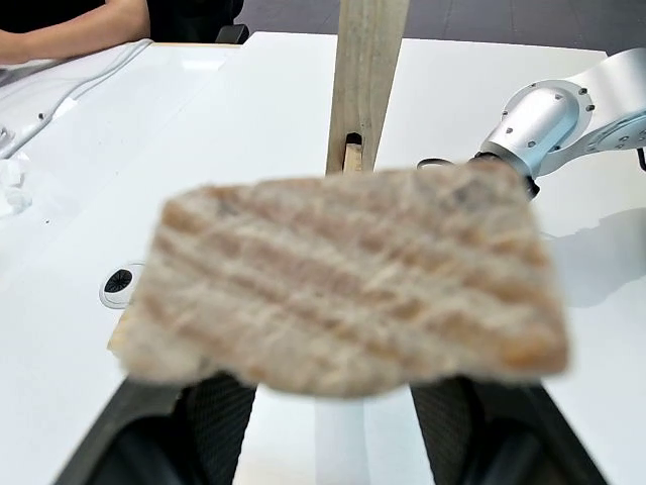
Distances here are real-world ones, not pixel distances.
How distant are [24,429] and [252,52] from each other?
681 mm

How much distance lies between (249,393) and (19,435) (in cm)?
30.2

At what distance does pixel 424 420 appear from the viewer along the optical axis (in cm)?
8.2

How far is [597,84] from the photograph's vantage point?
0.786ft

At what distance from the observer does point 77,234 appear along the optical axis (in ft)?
1.20

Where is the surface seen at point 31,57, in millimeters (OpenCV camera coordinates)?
(-644, -444, 642)

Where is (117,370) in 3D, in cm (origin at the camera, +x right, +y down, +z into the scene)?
(-18.8, 9.5, 27.2)

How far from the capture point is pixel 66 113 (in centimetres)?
52.7

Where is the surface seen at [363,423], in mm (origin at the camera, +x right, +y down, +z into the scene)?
(27, 125, 238)

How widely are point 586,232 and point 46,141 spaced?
0.76 meters

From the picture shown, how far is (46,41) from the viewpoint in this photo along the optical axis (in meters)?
0.64

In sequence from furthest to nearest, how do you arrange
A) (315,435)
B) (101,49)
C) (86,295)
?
(101,49) → (86,295) → (315,435)

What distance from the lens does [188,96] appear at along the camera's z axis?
0.54 m

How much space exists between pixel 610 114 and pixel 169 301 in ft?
1.06

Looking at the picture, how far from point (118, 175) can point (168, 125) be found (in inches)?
4.71

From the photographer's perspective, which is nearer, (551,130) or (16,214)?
(551,130)

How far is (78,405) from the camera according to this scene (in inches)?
10.09

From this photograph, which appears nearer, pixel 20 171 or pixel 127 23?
pixel 20 171

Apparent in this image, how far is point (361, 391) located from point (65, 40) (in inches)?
38.57

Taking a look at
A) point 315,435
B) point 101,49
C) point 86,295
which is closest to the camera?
point 315,435

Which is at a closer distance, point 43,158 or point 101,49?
point 43,158

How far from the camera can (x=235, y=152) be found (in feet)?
1.45

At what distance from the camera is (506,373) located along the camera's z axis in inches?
2.16
